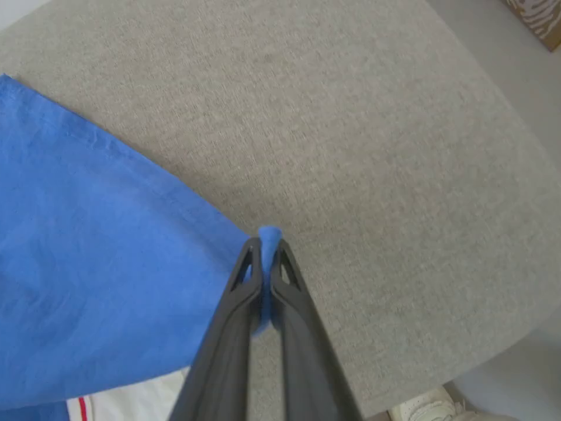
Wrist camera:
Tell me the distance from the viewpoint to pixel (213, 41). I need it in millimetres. 253 millimetres
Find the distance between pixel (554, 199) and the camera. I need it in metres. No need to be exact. 0.19 metres
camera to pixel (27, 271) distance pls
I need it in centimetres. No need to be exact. 20 centimetres
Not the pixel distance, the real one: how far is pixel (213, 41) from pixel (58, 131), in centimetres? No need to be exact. 16 centimetres
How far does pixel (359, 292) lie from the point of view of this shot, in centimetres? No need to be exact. 19 centimetres
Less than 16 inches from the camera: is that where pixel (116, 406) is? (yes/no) Yes
